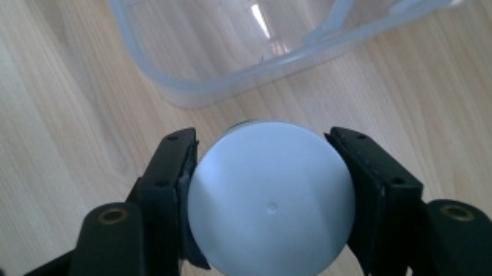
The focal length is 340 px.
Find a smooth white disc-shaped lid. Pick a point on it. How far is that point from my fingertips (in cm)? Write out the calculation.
Where the fingertips would meet: at (261, 150), depth ≈ 11.2 cm
Smooth white disc-shaped lid: at (273, 195), depth ≈ 7.3 cm
Forward = object depth − fingertip depth = 7.3 − 11.2 = -3.9 cm
Right of the fingertips ≈ 0.0 cm
Down from the fingertips ≈ 0.7 cm
Distance = √(forward² + right² + down²) = √((-3.9)² + 0.0² + 0.7²) = 4.0 cm
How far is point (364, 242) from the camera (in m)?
0.074
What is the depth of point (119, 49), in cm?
25.5
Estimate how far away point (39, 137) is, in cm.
24.3
